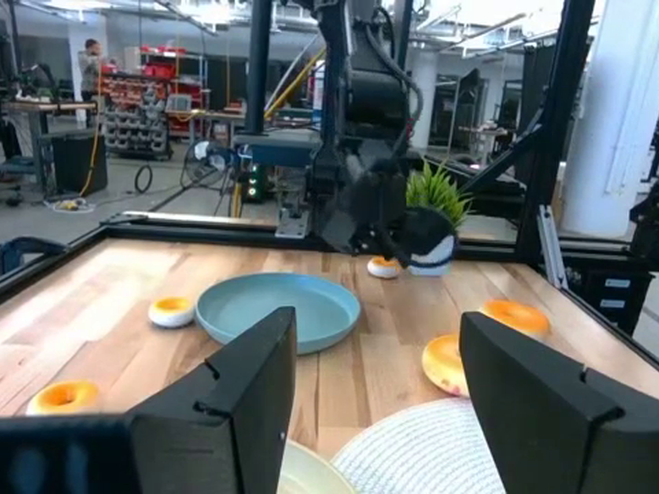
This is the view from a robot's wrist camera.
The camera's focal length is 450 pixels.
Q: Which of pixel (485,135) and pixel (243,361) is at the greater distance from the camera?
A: pixel (485,135)
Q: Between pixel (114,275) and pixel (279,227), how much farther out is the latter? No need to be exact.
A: 19 centimetres
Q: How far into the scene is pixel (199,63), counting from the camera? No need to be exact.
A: 425 centimetres
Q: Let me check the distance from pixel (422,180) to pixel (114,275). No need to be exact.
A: 43 centimetres
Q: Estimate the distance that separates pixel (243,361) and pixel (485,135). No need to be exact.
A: 404 centimetres
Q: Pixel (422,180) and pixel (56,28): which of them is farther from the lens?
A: pixel (56,28)
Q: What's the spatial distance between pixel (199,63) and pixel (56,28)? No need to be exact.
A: 136 centimetres
